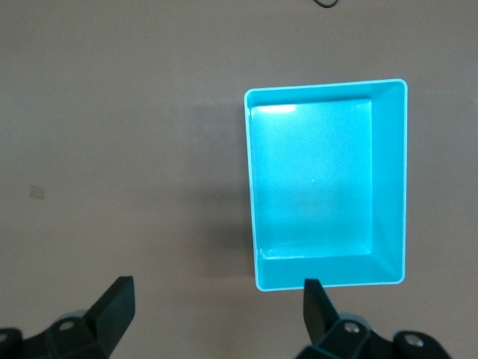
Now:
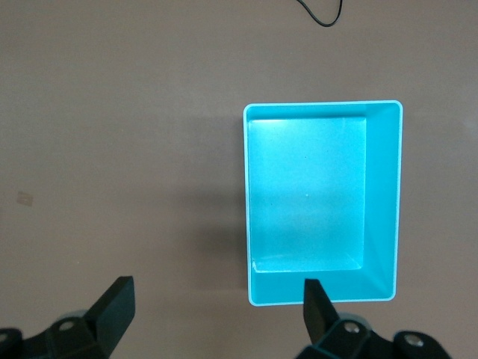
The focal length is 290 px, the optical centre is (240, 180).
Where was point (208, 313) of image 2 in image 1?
[218, 300]
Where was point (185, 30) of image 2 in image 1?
[184, 19]
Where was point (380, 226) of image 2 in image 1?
[388, 209]
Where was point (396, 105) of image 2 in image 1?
[401, 83]
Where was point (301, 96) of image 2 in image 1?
[304, 80]
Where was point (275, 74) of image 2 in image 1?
[276, 59]
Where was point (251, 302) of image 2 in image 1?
[258, 288]
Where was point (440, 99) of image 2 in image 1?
[448, 77]
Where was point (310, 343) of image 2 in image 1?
on the gripper
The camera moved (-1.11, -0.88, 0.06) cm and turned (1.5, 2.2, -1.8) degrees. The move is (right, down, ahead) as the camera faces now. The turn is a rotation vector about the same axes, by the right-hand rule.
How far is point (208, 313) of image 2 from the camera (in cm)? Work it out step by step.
Match in image 1: (218, 300)
Lens distortion: small
Without the rotation = (218, 300) rotated by (-1.5, -2.2, 1.8) degrees = (203, 309)
Disparity in x = 203 − 208 = -5 px, too small to triangulate
Depth ≈ 57.3 cm
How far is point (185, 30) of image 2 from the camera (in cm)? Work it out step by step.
Match in image 1: (184, 19)
Lens distortion: small
Without the rotation = (184, 19) rotated by (-1.5, -2.2, 1.8) degrees = (178, 26)
Disparity in x = 178 − 185 = -7 px, too small to triangulate
Depth ≈ 51.4 cm
